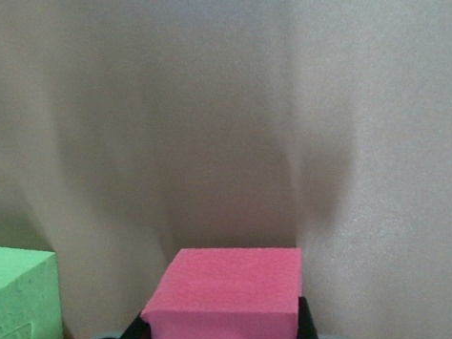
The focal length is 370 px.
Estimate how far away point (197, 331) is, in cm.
13.1
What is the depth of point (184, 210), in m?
0.191
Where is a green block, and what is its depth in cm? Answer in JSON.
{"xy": [2, 297], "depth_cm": 17.0}
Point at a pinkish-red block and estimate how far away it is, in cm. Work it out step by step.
Location: (220, 312)
Edges: (152, 330), (297, 330)
Apparent span = 297 − 152 = 145 px
Actual span ≈ 5.1 cm
Distance from the camera = focal length × actual span ÷ apparent span = 370 × 5.1 ÷ 145 = 13.0 cm
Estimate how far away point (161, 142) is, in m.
0.184
